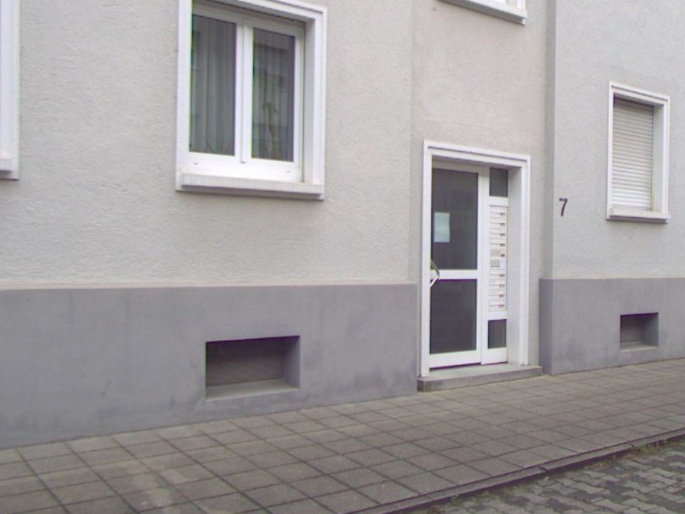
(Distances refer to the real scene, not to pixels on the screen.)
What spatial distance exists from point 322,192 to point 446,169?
6.12ft

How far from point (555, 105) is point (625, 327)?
9.68 feet

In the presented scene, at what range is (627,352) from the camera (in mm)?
8975

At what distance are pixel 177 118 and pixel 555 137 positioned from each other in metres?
4.36

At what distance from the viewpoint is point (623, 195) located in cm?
926

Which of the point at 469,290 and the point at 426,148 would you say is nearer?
the point at 426,148

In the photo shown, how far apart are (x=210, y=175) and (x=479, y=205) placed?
3.26 m

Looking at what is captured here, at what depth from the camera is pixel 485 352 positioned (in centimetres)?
823

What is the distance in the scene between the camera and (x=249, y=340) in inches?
256

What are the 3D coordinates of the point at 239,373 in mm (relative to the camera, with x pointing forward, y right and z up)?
(6483, -832, -937)

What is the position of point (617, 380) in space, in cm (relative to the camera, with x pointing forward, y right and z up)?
(797, 299, -129)

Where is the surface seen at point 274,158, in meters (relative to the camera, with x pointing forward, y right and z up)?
(6.81, -0.57, 0.83)

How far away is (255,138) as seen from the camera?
22.4 ft

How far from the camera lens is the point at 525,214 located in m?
8.30

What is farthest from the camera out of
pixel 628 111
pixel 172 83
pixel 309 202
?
pixel 628 111

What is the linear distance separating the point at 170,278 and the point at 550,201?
4.47 metres

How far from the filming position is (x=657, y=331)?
946cm

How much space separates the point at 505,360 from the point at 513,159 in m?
2.16

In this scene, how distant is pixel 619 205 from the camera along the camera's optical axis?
906cm

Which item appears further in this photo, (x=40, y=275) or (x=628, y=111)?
(x=628, y=111)

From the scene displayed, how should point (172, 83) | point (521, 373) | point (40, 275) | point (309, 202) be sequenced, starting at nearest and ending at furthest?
1. point (40, 275)
2. point (172, 83)
3. point (309, 202)
4. point (521, 373)

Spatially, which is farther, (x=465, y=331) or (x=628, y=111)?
(x=628, y=111)

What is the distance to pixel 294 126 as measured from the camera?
22.1 ft
